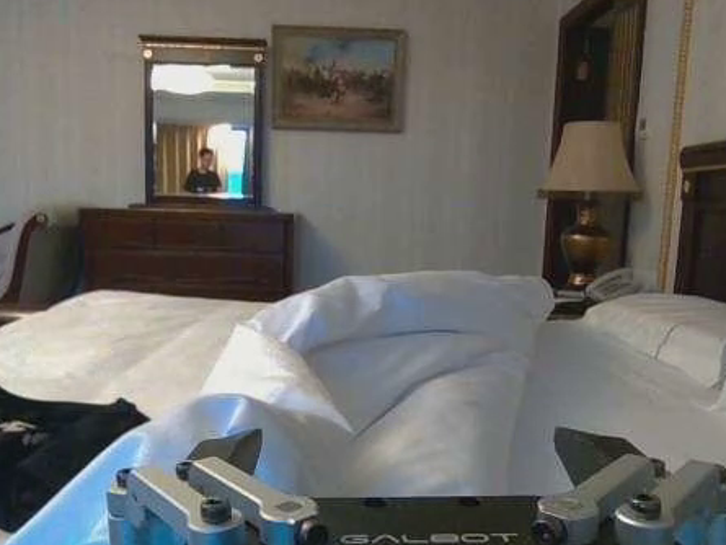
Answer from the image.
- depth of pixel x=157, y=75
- About 3.85 m
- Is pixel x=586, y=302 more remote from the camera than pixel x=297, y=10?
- Nope
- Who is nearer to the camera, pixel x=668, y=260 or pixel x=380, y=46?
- Pixel x=668, y=260
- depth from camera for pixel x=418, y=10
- About 3.88 m
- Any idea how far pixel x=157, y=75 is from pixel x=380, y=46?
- About 1.34 m
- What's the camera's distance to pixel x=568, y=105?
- About 3.80 m
